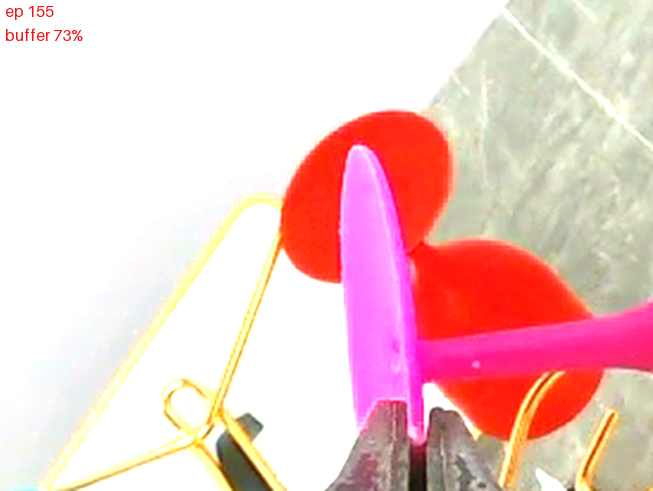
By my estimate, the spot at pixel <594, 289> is 60 cm from the camera.
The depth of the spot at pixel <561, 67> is 70 cm.
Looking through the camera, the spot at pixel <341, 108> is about 72 cm away.
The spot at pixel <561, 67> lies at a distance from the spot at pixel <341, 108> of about 17 cm.
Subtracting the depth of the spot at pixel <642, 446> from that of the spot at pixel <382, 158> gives -17 cm.
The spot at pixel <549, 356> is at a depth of 16 cm.
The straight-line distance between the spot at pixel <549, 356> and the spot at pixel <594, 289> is 46 cm.
